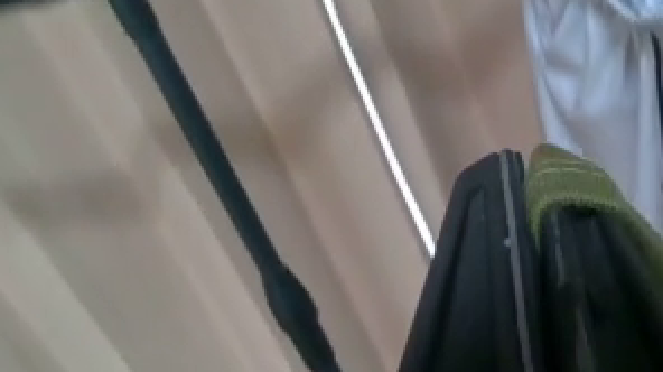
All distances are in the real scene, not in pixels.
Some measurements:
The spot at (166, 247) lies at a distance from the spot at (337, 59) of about 27.5 cm.
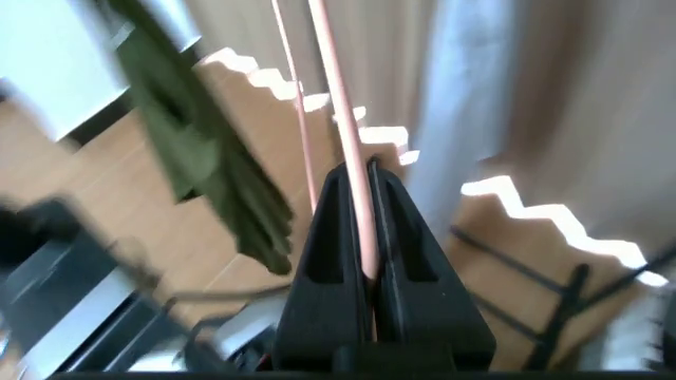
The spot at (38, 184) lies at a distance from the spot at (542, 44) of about 201.7 cm.
